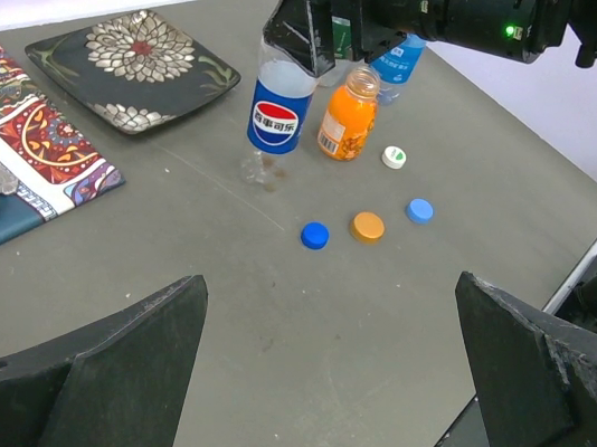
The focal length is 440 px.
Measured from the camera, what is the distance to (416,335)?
456mm

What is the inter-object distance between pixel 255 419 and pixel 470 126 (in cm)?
56.9

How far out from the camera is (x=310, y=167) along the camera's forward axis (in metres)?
0.56

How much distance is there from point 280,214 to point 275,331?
14.4cm

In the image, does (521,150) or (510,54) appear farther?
(521,150)

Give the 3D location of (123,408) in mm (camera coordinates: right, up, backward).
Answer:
(-37, -39, -94)

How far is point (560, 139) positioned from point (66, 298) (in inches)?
30.58

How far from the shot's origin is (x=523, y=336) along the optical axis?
0.09 metres

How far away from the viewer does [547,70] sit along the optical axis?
71.3 cm

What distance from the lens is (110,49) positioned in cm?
59.3

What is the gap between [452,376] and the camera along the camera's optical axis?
1.437 ft

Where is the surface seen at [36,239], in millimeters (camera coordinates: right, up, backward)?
(-247, -15, -425)

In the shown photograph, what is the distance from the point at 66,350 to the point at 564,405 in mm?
95

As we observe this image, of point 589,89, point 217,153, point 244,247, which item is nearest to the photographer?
point 244,247

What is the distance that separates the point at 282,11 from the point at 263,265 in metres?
0.25

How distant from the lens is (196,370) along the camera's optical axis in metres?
0.39

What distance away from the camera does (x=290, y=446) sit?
36.7 cm

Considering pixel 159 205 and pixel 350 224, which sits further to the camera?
pixel 350 224

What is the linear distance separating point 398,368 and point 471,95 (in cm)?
54.8

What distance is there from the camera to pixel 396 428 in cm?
39.4

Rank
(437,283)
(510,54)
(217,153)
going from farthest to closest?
(217,153), (437,283), (510,54)

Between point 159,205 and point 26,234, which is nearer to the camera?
point 26,234

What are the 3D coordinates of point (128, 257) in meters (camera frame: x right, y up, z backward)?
(-0.166, -0.033, -0.435)
